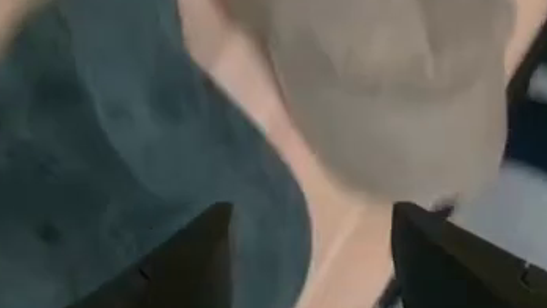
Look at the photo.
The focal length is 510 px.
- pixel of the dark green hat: (62, 183)
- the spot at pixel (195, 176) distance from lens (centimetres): 26.7
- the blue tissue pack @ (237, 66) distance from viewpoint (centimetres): no blue tissue pack in this image
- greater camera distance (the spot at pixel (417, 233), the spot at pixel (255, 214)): spot at pixel (255, 214)
